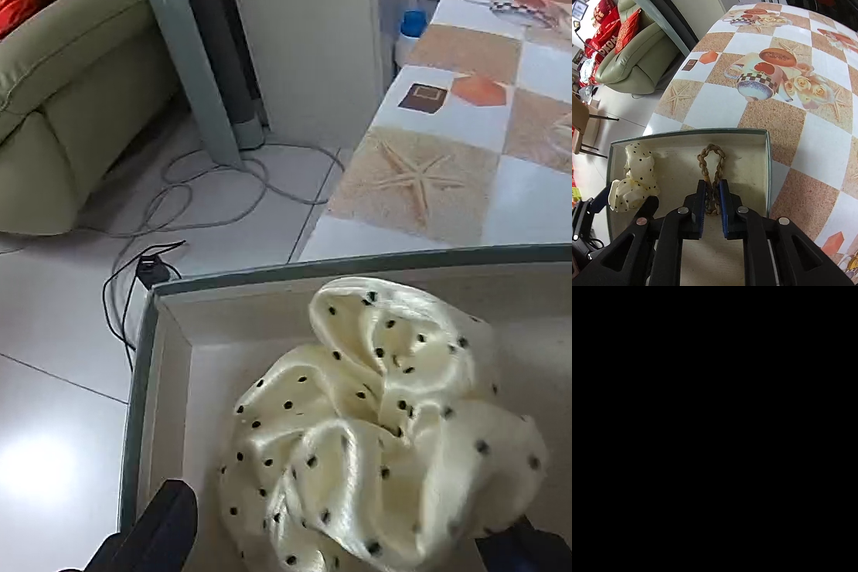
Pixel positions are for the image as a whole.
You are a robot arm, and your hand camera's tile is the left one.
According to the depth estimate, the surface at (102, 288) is 970 mm from the camera.
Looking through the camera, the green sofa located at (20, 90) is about 595 mm away.
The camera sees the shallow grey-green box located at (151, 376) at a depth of 134 mm.
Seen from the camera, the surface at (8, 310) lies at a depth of 1012 mm.
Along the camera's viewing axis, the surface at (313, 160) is 1052 mm out.
